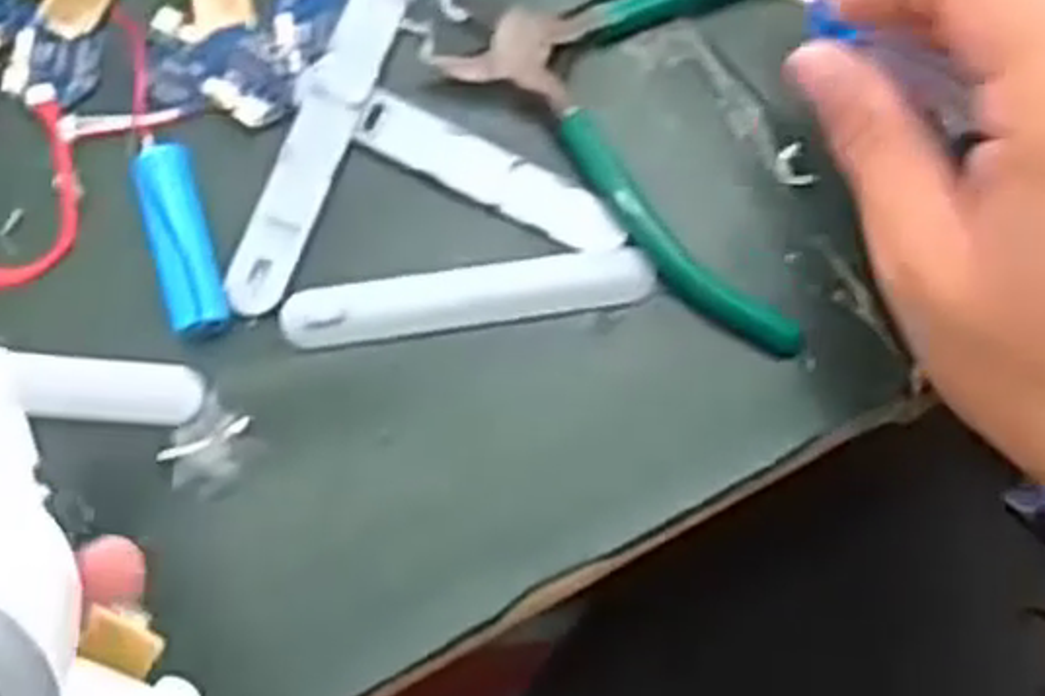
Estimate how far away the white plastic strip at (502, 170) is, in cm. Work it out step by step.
Edge pixels: (365, 115), (624, 244)
Real size ~ 7.7 cm
Size in pixels = sqrt((624 - 365)**2 + (244 - 115)**2) = 289 px
Focal length ~ 1320 px
Distance from the camera = focal length * real size / size in pixels = 1320 * 7.7 / 289 = 35.2 cm
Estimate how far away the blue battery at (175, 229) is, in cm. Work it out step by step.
Edge pixels: (153, 140), (208, 340)
Real size ~ 5.3 cm
Size in pixels = sqrt((208 - 153)**2 + (340 - 140)**2) = 207 px
Distance from the camera = focal length * real size / size in pixels = 1320 * 5.3 / 207 = 33.8 cm
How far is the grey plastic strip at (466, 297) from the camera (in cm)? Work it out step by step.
Edge pixels: (280, 326), (652, 273)
Real size ~ 9.7 cm
Size in pixels = sqrt((652 - 280)**2 + (326 - 273)**2) = 376 px
Distance from the camera = focal length * real size / size in pixels = 1320 * 9.7 / 376 = 34.1 cm
